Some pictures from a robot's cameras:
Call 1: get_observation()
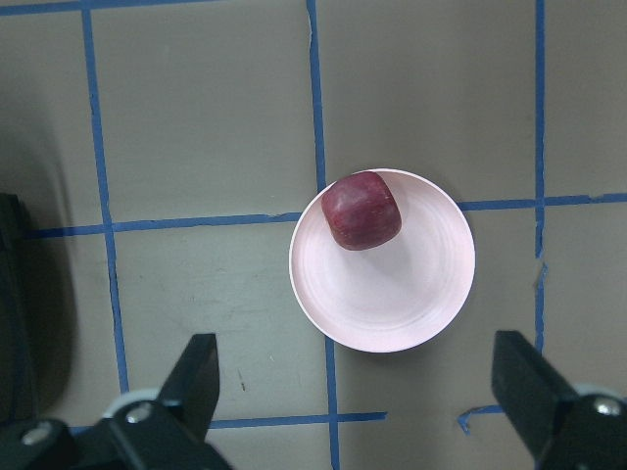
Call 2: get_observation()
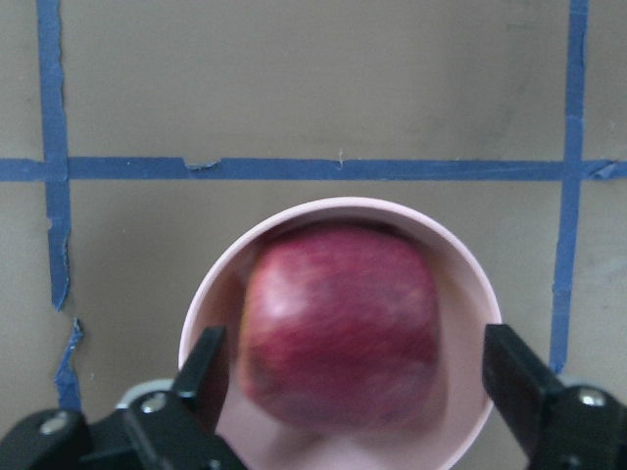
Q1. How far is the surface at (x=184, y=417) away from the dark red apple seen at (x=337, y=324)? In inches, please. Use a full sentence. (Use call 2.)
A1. A straight line from the surface at (x=184, y=417) to the dark red apple seen at (x=337, y=324) would be 2.6 in long.

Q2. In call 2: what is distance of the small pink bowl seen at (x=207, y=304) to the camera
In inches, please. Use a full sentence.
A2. The distance between the camera and the small pink bowl seen at (x=207, y=304) comes out to 6.4 in.

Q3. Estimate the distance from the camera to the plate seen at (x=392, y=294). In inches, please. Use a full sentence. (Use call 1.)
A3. Along the camera's viewing axis, the plate seen at (x=392, y=294) is 20.2 in out.

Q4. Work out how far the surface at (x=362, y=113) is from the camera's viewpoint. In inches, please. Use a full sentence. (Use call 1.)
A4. The range from the camera to the surface at (x=362, y=113) is 19.5 in.

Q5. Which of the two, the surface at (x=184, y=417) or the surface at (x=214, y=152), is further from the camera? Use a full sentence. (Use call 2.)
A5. Of the surface at (x=184, y=417) and the surface at (x=214, y=152), the one farther from the camera is the surface at (x=214, y=152).

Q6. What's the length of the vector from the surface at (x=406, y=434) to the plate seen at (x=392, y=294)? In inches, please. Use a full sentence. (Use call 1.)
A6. The distance of the surface at (x=406, y=434) from the plate seen at (x=392, y=294) is about 6.8 in.

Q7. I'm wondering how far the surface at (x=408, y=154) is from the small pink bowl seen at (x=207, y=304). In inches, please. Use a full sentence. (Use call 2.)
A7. The small pink bowl seen at (x=207, y=304) and the surface at (x=408, y=154) sit about 4.6 in from each other.

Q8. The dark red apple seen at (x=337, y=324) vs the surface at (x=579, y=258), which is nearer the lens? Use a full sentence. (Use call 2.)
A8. Measured from the camera, the closer of the dark red apple seen at (x=337, y=324) and the surface at (x=579, y=258) is the dark red apple seen at (x=337, y=324).

